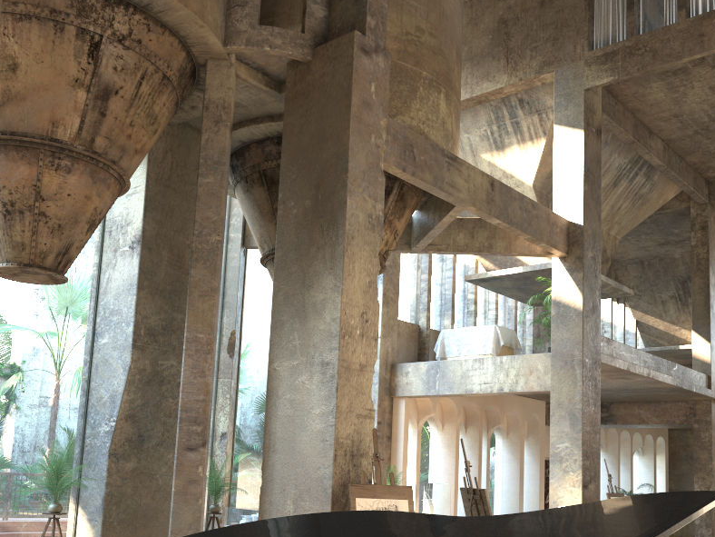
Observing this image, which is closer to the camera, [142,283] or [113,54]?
[113,54]

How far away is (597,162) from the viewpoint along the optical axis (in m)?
15.2

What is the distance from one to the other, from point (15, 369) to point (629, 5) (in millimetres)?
38898

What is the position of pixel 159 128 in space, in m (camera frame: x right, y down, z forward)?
(-2.36, -1.64, 9.70)

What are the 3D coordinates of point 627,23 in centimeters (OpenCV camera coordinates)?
(479, -431, 1481)

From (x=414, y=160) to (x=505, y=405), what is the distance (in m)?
10.3

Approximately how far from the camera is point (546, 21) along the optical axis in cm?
1600

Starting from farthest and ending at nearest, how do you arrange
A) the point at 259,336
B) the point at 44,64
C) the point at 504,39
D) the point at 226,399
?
the point at 259,336, the point at 504,39, the point at 226,399, the point at 44,64

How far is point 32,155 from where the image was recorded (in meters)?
8.47

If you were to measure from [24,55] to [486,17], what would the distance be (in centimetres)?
1100

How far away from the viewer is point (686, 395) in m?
18.6

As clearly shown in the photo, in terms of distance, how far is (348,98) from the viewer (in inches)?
354

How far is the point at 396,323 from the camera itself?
1741 centimetres

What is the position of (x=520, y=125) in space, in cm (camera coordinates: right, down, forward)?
(333, -288, 1678)

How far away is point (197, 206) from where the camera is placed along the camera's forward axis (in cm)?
918

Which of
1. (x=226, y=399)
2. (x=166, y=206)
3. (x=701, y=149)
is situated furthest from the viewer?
(x=701, y=149)

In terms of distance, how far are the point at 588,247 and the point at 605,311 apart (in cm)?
1216

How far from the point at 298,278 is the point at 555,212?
24.4ft

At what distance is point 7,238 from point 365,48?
14.5 feet

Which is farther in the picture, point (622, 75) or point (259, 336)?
point (259, 336)

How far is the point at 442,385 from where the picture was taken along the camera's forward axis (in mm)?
16092

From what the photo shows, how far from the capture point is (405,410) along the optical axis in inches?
659
